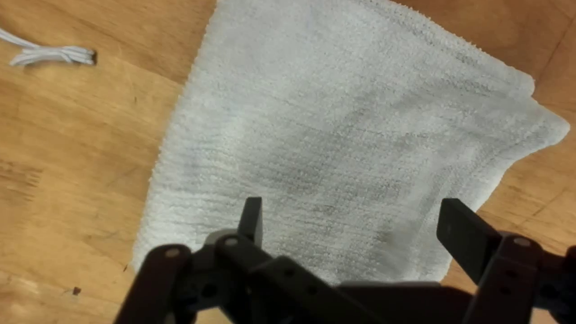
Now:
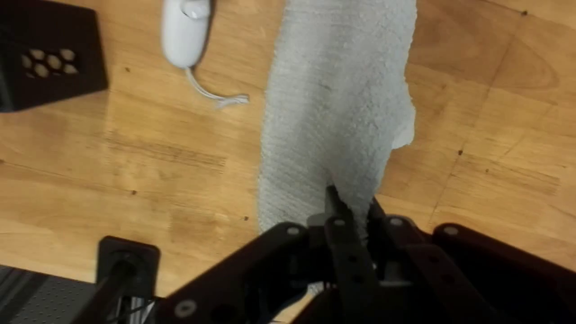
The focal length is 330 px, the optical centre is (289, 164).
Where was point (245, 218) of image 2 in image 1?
[75, 290]
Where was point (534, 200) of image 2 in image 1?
hidden
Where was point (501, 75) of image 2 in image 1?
[545, 86]
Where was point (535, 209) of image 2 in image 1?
hidden
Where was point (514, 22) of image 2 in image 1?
out of view
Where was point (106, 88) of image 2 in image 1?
out of view
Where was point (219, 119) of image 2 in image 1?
[28, 90]
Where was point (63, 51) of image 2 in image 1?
out of view
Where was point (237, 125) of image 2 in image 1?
[67, 108]
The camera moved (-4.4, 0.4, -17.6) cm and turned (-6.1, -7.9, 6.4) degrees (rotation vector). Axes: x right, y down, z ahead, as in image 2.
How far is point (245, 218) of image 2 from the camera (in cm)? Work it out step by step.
Match in image 1: (75, 290)
Lens distortion: small
Corrected for the turn = (75, 290) rotated by (6.1, 7.9, -6.4) degrees = (152, 262)
Shift in x = 152 − 245 = -93 px
Pixels from centre = 152 − 289 = -137 px
Depth = (focal length × move right − pixels from centre × move ahead) / shift = (330 × (-4.4) − (-137) × (-17.6)) / (-93) = (-1452 − 2411.2) / (-93) = -3863.2 / (-93) = 41.5 cm
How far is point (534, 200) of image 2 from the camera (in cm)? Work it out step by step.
Match in image 1: hidden, so can't triangulate
Estimated depth ≈ 41.5 cm
